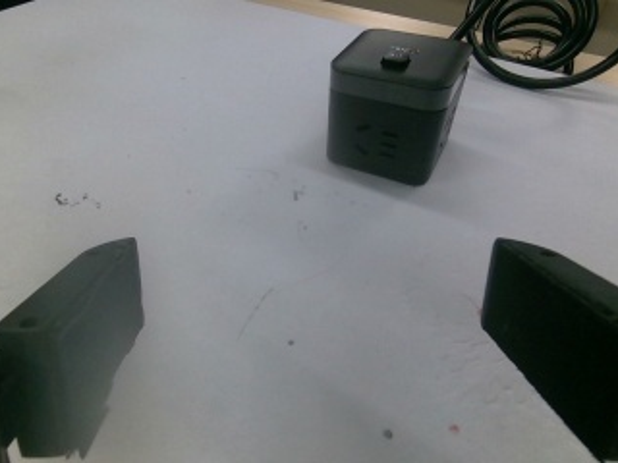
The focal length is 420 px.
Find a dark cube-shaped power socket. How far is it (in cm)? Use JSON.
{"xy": [396, 105], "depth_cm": 19.8}
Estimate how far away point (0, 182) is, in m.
0.246
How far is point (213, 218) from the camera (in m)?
0.214
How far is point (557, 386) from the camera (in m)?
0.076
